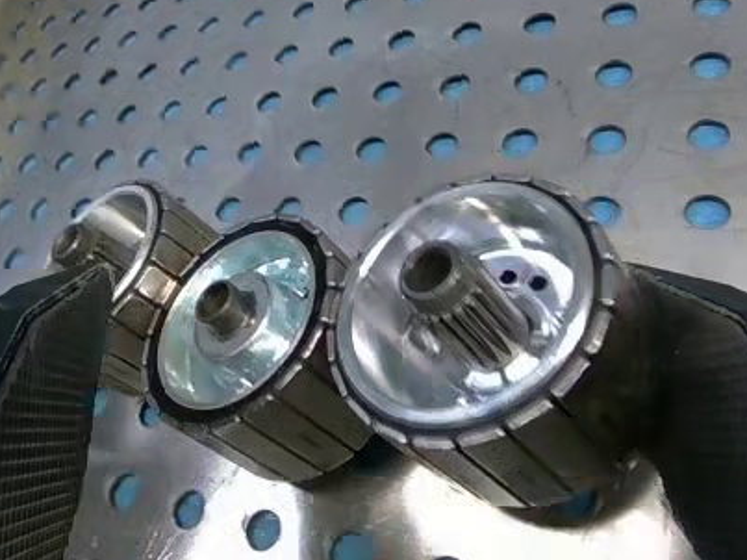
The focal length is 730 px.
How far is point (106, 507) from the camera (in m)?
0.14
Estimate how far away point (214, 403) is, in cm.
11.1
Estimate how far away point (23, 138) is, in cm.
22.4
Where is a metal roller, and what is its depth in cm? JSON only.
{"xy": [236, 358], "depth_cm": 11.3}
